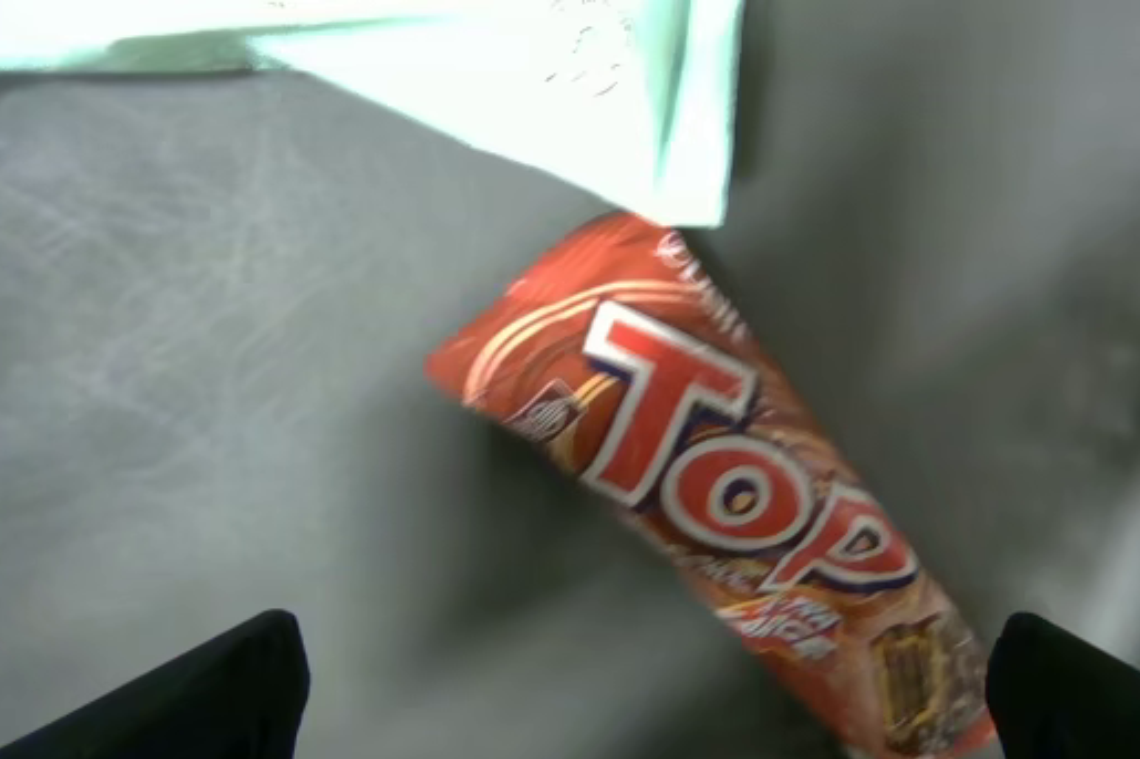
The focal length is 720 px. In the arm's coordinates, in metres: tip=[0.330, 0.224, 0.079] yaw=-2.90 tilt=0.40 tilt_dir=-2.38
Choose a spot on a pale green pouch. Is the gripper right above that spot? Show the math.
Pale green pouch: at (578, 87)
Where the gripper would land: (537, 492)
Offset right in the picture ≈ 0.002 m
Offset up in the picture ≈ 0.075 m
Picture right, in the arm's axes = (cos(yaw), sin(yaw)) = (cos(-2.90), sin(-2.90)) = (-0.971, -0.239)
Picture up, in the arm's axes = (-sin(yaw), cos(yaw)) = (0.239, -0.971)
Move = offset right * picture right + offset up * picture up = 0.002 * (-0.971, -0.239) + 0.075 * (0.239, -0.971) = (0.016, -0.073) m
Target = tip + move = (0.330, 0.224) + (0.016, -0.073) = (0.346, 0.151) m
Distance to move = sqrt(0.016^2 + (-0.073)^2) = 0.075 m
Lined up (within 0.02 m)? 0.075 >= 0.02, so no
